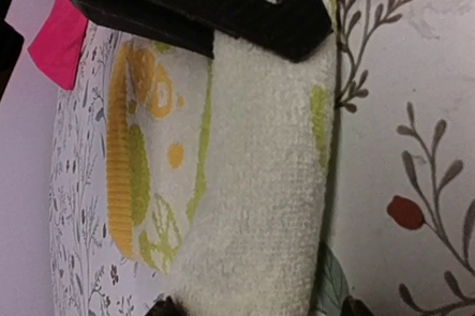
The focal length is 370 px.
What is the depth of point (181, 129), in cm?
15.2
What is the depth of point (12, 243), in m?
0.46
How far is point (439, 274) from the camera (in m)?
0.08
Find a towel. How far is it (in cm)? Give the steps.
Position in the image: (242, 273)
Endpoints: (204, 195), (322, 211)
Apparent size = √((322 - 204)² + (211 - 195)²) = 119 px
Physical size ≈ 3.2 cm
Depth = focal length · physical size / apparent size = 370 · 3.2 / 119 = 9.9 cm
